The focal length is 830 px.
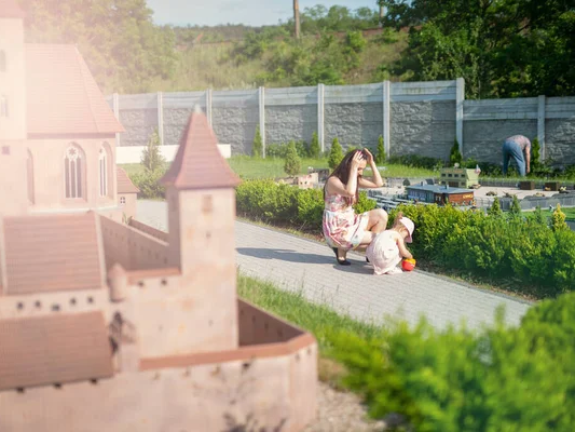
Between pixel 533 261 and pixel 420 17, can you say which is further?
pixel 420 17

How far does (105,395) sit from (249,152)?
125 feet

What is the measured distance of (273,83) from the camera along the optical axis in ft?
191

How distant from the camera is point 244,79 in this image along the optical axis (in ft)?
201

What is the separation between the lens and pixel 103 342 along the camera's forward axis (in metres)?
9.01

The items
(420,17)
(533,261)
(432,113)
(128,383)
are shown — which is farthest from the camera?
(420,17)

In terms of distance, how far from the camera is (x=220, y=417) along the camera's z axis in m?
9.12

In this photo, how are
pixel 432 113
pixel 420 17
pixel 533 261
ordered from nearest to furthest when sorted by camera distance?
pixel 533 261 → pixel 432 113 → pixel 420 17

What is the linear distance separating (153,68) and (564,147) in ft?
114

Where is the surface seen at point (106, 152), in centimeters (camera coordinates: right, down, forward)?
(-368, -128, 1685)

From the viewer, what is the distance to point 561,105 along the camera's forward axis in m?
34.9

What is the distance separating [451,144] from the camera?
3823cm

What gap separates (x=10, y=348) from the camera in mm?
8861

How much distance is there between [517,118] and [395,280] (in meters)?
21.6

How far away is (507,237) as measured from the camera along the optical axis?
1657 centimetres

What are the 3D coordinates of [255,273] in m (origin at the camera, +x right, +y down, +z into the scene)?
(-0.67, 1.19, 17.17)

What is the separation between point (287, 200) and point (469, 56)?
23824 mm

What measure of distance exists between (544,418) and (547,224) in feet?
39.5

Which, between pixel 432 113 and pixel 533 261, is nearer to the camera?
pixel 533 261

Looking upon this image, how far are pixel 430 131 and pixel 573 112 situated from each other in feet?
22.2

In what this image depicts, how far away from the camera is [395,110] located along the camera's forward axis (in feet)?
131

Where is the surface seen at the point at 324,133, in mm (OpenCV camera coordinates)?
(1892, -4258, 42816)

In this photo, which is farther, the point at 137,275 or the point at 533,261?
the point at 533,261
